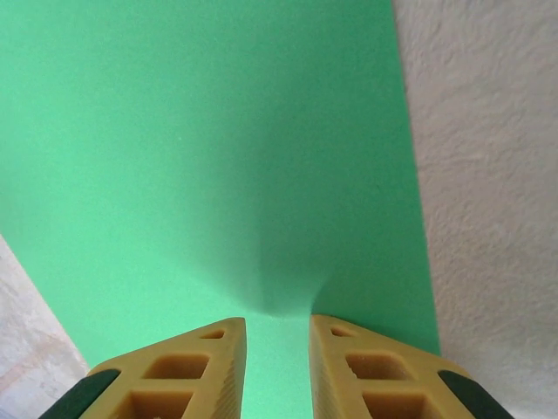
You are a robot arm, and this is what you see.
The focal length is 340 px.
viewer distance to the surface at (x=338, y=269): 7.8 centimeters
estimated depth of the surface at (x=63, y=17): 8.4 centimeters
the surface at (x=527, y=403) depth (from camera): 7.3 centimeters
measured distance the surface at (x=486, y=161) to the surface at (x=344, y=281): 3.9 centimeters
